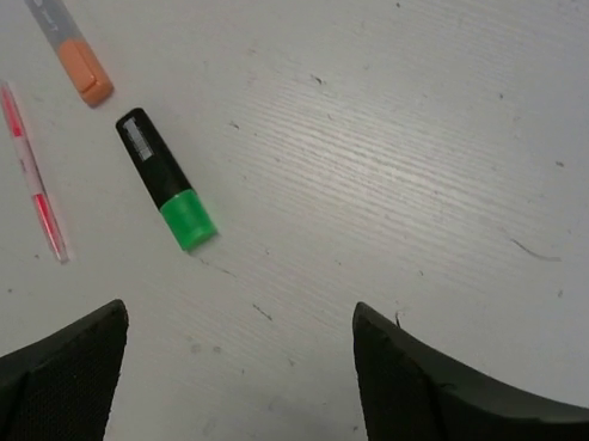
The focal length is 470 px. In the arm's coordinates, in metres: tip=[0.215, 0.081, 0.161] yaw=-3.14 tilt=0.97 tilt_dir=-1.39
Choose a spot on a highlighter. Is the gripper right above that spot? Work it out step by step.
Highlighter: at (89, 78)
Going straight down, the gripper lands at: (307, 299)
Gap right in the picture ≈ -0.152 m
Gap up in the picture ≈ 0.152 m
Picture right, in the arm's axes = (cos(yaw), sin(yaw)) = (cos(-3.14), sin(-3.14)) = (-1.000, -0.002)
Picture up, in the arm's axes = (-sin(yaw), cos(yaw)) = (0.002, -1.000)
Move = gap right × picture right + gap up × picture up = -0.152 × (-1.000, -0.002) + 0.152 × (0.002, -1.000) = (0.152, -0.152) m
Goal = tip + move = (0.215, 0.081) + (0.152, -0.152) = (0.367, -0.071) m
Length of the move = √(0.152² + (-0.152)²) = 0.215 m
Lined up (within 0.02 m)? 0.215 ≥ 0.02, so no
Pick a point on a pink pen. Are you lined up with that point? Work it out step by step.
Pink pen: at (12, 115)
Going straight down, the gripper lands at: (307, 299)
Gap right in the picture ≈ -0.227 m
Gap up in the picture ≈ 0.136 m
Picture right, in the arm's axes = (cos(yaw), sin(yaw)) = (cos(-3.14), sin(-3.14)) = (-1.000, -0.002)
Picture up, in the arm's axes = (-sin(yaw), cos(yaw)) = (0.002, -1.000)
Move = gap right × picture right + gap up × picture up = -0.227 × (-1.000, -0.002) + 0.136 × (0.002, -1.000) = (0.227, -0.136) m
Goal = tip + move = (0.215, 0.081) + (0.227, -0.136) = (0.442, -0.055) m
Length of the move = √(0.227² + (-0.136)²) = 0.265 m
Lined up (within 0.02 m)? 0.265 ≥ 0.02, so no
